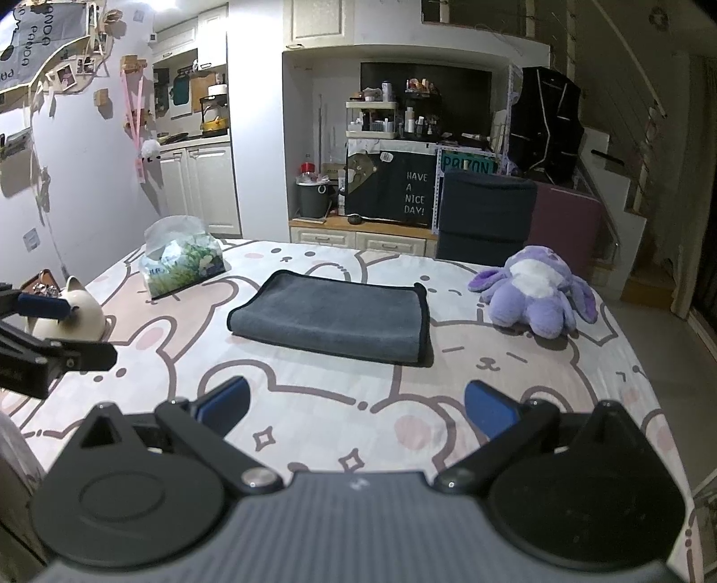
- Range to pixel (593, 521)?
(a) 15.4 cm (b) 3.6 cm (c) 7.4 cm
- b
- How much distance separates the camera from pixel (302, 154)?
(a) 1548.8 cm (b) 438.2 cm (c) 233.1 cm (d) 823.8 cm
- c
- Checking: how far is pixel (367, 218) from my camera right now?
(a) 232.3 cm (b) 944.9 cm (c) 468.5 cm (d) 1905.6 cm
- a
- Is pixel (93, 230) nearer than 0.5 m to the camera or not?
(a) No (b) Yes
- a
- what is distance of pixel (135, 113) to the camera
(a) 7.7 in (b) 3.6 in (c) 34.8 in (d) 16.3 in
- c
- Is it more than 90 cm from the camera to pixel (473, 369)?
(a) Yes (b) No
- b
